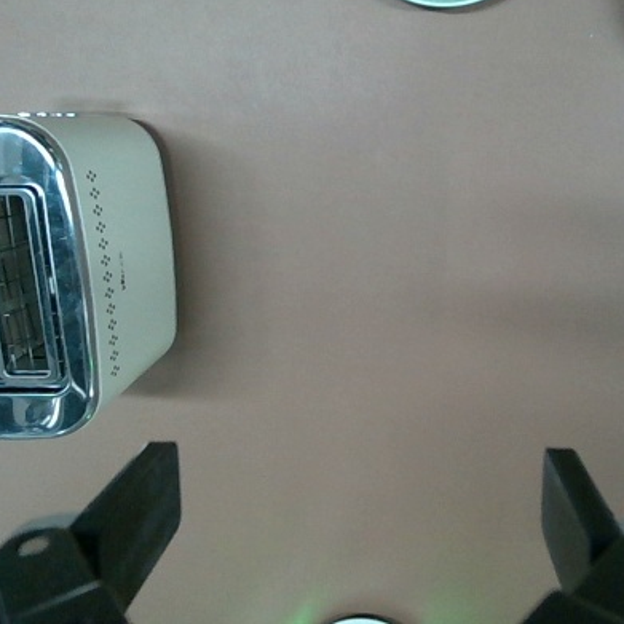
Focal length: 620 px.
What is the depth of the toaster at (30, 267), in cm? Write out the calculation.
Actual span ≈ 25.1 cm
Opposite edges: (19, 113), (44, 436)
Span in pixels = √((44 - 19)² + (436 - 113)²) = 324 px
Depth = focal length × actual span / span in pixels = 620 × 25.1 / 324 = 48.0 cm
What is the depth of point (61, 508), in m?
0.695
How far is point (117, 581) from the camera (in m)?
0.120
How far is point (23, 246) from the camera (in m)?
0.462
